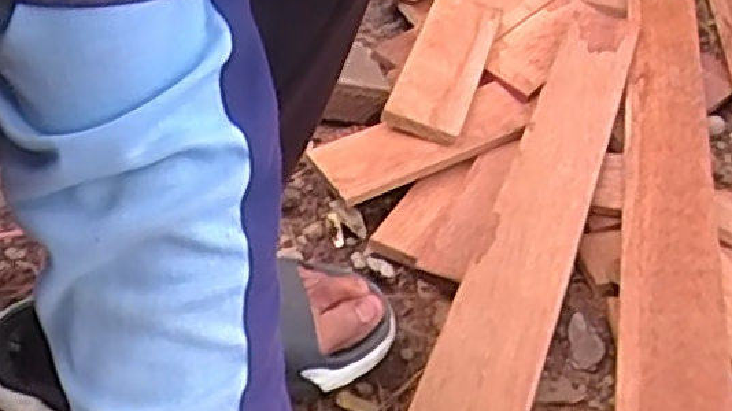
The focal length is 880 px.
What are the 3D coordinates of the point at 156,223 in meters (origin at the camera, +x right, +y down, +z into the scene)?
(-0.063, 0.005, 0.268)

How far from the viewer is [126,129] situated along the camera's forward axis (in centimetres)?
25.9

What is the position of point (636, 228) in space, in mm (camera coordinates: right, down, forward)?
(195, 16, 633)

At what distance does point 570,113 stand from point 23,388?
0.474 metres

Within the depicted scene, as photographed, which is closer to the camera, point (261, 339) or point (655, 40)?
point (261, 339)

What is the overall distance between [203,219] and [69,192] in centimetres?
4.4

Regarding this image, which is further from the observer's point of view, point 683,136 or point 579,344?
point 683,136

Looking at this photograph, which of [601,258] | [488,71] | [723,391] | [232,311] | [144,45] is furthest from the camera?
[488,71]

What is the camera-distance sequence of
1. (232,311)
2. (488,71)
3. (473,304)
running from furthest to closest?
(488,71)
(473,304)
(232,311)

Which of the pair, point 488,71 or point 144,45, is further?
point 488,71

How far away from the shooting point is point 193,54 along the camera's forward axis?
0.265 meters

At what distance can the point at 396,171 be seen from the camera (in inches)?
27.70

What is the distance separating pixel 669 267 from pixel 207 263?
0.408 m

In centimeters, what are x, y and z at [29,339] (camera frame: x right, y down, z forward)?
(-21.1, 8.4, 56.3)

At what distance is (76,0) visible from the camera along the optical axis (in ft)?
0.788

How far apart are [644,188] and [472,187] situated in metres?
0.133

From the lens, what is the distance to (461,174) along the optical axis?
732mm

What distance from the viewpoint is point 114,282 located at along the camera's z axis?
0.924ft

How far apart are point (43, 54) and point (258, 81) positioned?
0.222ft

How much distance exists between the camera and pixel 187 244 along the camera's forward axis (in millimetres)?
275

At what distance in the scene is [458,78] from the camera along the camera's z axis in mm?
765

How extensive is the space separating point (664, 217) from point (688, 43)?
10.97 inches

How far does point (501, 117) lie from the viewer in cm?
75.5
